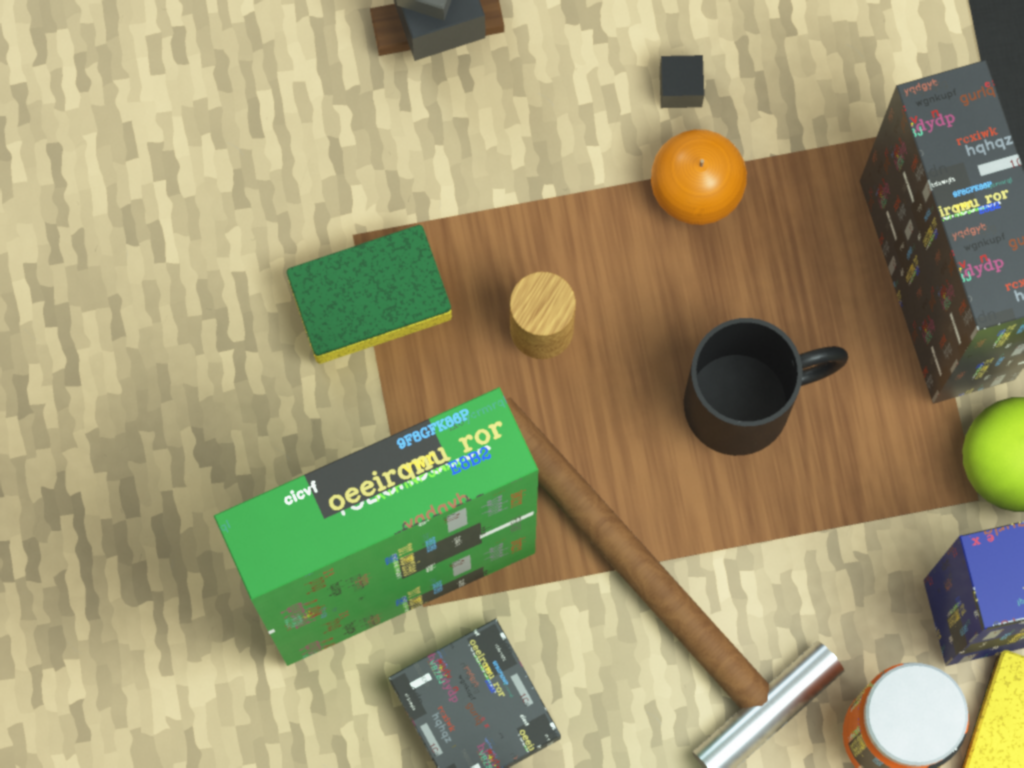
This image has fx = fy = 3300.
Relative to the camera, the box at (475, 703) sits at a depth of 7.0 ft.
The jar at (906, 719) appears at a camera distance of 6.7 ft.
The spot at (428, 15) lies at roughly 7.2 ft from the camera.
